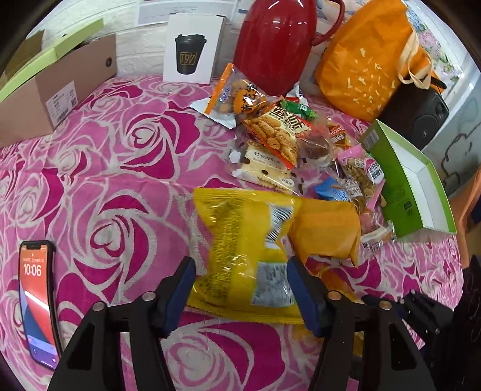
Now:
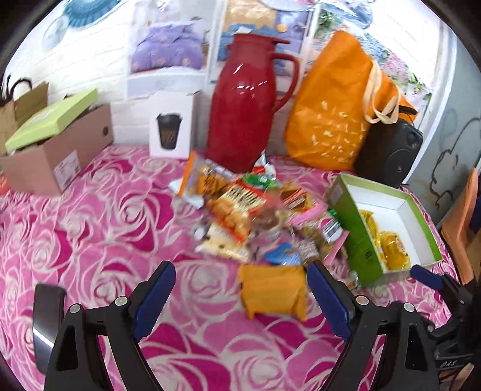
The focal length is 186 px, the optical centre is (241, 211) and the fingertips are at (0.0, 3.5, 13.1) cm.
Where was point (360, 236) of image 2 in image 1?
[400, 185]
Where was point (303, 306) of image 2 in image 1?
[357, 251]
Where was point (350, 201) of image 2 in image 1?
[390, 149]
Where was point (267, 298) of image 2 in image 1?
[324, 238]
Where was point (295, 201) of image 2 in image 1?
[336, 137]
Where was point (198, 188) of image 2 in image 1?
[234, 104]
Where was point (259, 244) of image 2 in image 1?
[302, 176]
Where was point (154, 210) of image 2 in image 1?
[172, 131]
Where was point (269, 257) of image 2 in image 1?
[317, 191]
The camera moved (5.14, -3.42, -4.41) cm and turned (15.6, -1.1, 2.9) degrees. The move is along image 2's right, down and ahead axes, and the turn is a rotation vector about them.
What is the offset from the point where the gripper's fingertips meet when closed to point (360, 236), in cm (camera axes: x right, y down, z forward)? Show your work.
Match in image 1: (400, 185)
Lens distortion: too large to triangulate
Depth ≈ 24.3 cm
Right of the camera ≈ 18.4 cm
Down from the camera ≈ 3.9 cm
From the fingertips = (right, down, depth) - fingertips = (18.4, 3.9, 24.3) - (0.0, 3.5, 13.1) = (18.4, 0.4, 11.2) cm
Between the fingers? no
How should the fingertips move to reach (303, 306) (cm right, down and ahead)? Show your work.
Match in image 1: (357, 251)
Lens distortion: too large to triangulate
Depth ≈ 18.1 cm
Right of the camera ≈ 7.0 cm
Down from the camera ≈ 10.8 cm
From the fingertips = (right, down, depth) - fingertips = (7.0, 10.8, 18.1) - (0.0, 3.5, 13.1) = (7.0, 7.3, 5.0) cm
Between the fingers? no
